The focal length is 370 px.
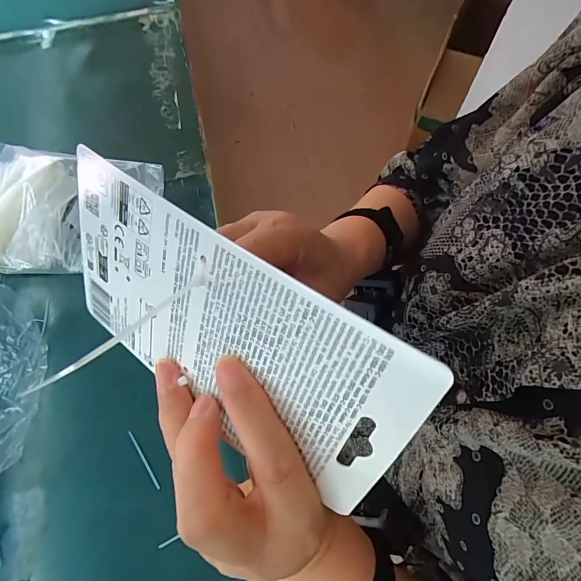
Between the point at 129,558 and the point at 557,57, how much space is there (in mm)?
530

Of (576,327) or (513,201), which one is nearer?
(576,327)

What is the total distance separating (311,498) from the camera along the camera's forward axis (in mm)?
157

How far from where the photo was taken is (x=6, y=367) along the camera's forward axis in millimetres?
429

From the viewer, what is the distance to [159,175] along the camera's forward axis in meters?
0.491

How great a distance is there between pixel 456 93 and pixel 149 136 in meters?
0.901

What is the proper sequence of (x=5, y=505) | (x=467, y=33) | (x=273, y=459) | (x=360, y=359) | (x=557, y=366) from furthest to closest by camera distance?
(x=467, y=33) → (x=5, y=505) → (x=557, y=366) → (x=273, y=459) → (x=360, y=359)

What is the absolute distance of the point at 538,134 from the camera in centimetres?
21.5

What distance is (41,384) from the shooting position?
416 mm

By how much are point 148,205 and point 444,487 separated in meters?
0.244

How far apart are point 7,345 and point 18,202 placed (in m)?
0.178

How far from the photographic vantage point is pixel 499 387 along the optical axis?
209 mm

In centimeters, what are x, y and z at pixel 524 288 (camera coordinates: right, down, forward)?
(12.2, -0.1, 19.6)

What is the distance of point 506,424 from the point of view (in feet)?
0.669

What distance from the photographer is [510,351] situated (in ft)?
0.708

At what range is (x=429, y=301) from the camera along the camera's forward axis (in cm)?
26.3

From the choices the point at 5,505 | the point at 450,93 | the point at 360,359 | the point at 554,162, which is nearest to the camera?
the point at 360,359

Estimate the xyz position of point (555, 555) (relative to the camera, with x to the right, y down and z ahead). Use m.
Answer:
(0.127, 0.127, 0.180)

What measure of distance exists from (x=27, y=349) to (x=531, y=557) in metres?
0.496

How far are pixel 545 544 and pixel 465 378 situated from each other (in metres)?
0.089

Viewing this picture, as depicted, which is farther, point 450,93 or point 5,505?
point 450,93

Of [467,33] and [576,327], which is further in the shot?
[467,33]

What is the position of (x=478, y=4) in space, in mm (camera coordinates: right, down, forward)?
(626, -952, 1248)
